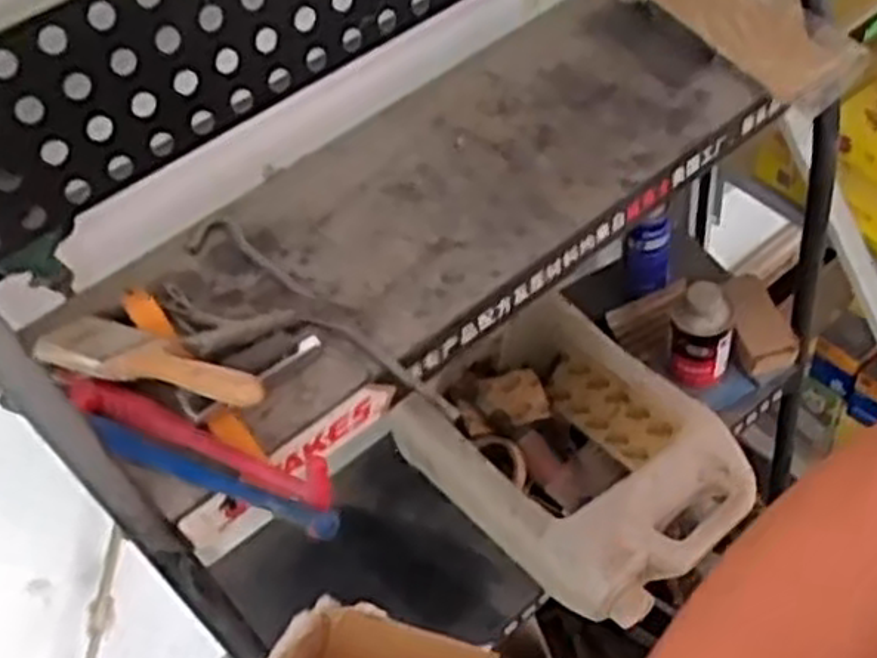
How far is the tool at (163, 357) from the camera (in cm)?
63.8
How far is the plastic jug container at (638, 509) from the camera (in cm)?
98.9
